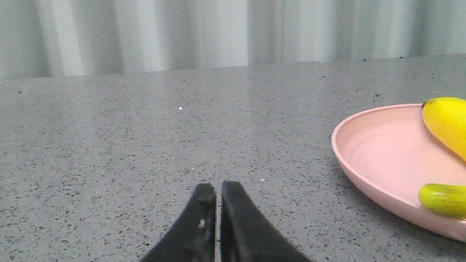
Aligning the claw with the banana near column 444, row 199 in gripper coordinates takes 0.124 m to the right and 0.042 m down.
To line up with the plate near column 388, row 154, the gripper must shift right.
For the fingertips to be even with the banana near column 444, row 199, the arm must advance 0.082 m.
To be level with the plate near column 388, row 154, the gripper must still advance 0.210 m.
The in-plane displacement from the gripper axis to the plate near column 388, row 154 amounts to 0.155 m to the right and 0.077 m down.
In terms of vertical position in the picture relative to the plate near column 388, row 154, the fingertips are further down.
